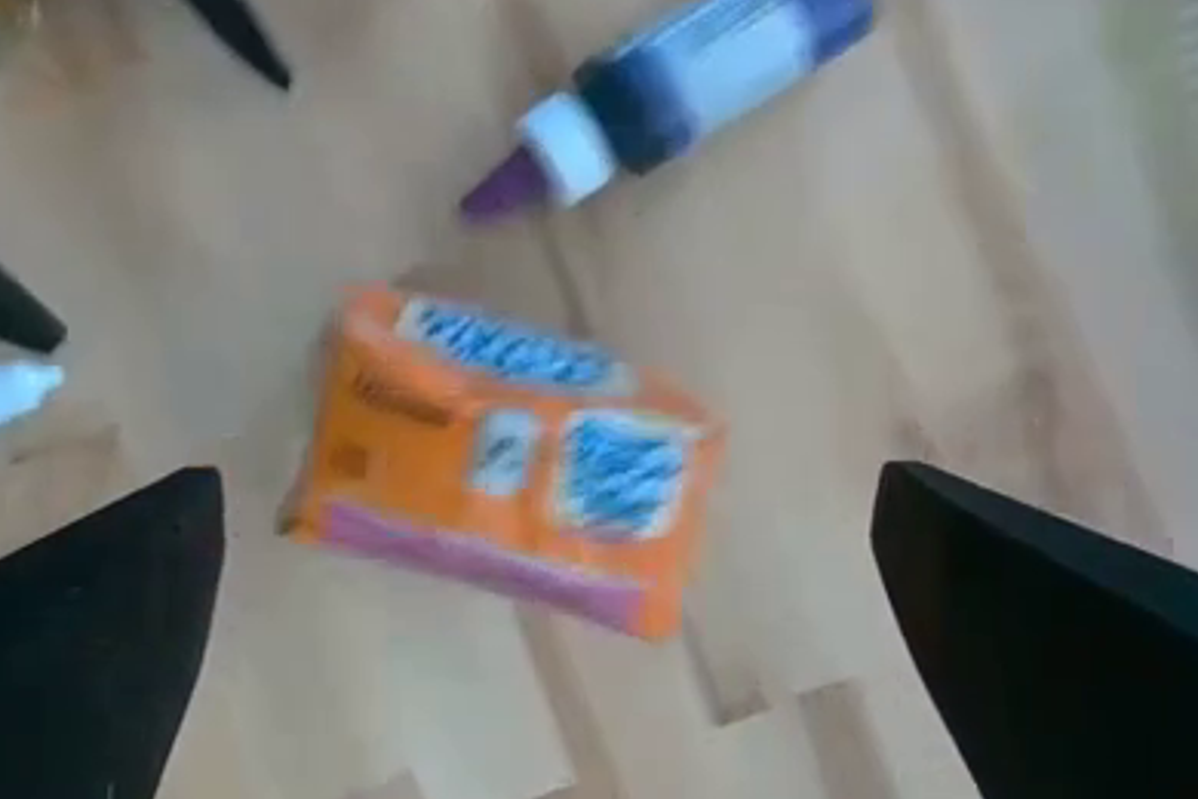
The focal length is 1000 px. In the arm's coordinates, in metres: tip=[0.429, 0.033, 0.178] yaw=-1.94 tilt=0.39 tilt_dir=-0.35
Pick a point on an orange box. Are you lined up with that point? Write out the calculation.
Orange box: pixel (508, 474)
Where the gripper would land: (551, 479)
Gap right in the image ≈ -0.007 m
Gap up in the image ≈ 0.001 m
Image right, in the arm's axes = (cos(yaw), sin(yaw)) = (cos(-1.94), sin(-1.94)) = (-0.361, -0.933)
Image up, in the arm's axes = (-sin(yaw), cos(yaw)) = (0.933, -0.361)
Move = gap right × image right + gap up × image up = -0.007 × (-0.361, -0.933) + 0.001 × (0.933, -0.361) = (0.003, 0.006) m
Target = tip + move = (0.429, 0.033) + (0.003, 0.006) = (0.432, 0.039) m
Length of the move = √(0.003² + 0.006²) = 0.007 m
Lined up (within 0.02 m)? 0.007 < 0.02, so yes
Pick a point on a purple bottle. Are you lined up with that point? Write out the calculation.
Purple bottle: pixel (686, 78)
Where the gripper would land: (551, 479)
Gap right in the image ≈ 0.040 m
Gap up in the image ≈ 0.093 m
Image right, in the arm's axes = (cos(yaw), sin(yaw)) = (cos(-1.94), sin(-1.94)) = (-0.361, -0.933)
Image up, in the arm's axes = (-sin(yaw), cos(yaw)) = (0.933, -0.361)
Move = gap right × image right + gap up × image up = 0.040 × (-0.361, -0.933) + 0.093 × (0.933, -0.361) = (0.072, -0.071) m
Target = tip + move = (0.429, 0.033) + (0.072, -0.071) = (0.501, -0.038) m
Length of the move = √(0.072² + (-0.071)²) = 0.101 m
Lined up (within 0.02 m)? 0.101 ≥ 0.02, so no
